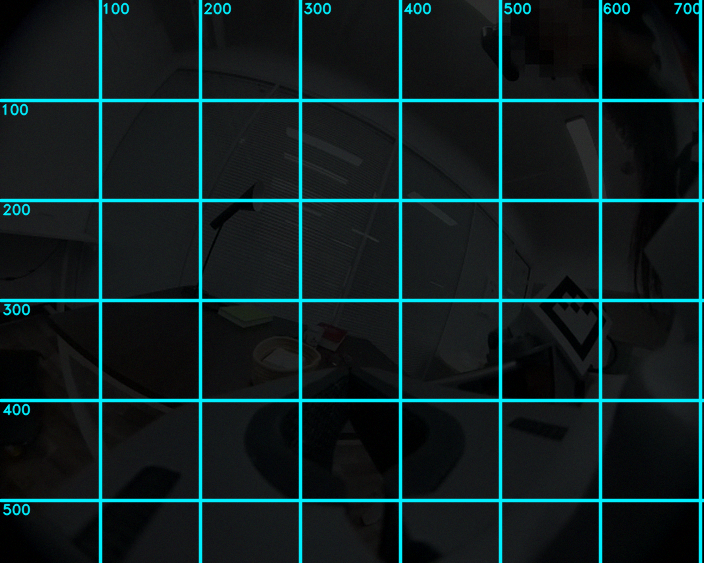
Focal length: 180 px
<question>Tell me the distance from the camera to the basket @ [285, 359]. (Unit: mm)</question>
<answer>Roughly 426 millimeters.</answer>
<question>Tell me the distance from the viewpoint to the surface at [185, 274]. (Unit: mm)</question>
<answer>Roughly 881 millimeters.</answer>
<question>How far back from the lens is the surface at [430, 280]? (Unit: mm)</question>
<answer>Roughly 1530 millimeters.</answer>
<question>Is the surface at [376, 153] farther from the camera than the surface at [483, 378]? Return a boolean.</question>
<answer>True</answer>
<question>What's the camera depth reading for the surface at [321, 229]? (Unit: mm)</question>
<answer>Roughly 1173 millimeters.</answer>
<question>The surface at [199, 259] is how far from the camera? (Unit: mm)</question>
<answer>Roughly 911 millimeters.</answer>
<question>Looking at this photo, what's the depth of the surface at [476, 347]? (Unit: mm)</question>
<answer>Roughly 1918 millimeters.</answer>
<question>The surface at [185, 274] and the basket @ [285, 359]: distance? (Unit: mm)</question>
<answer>Roughly 1008 millimeters.</answer>
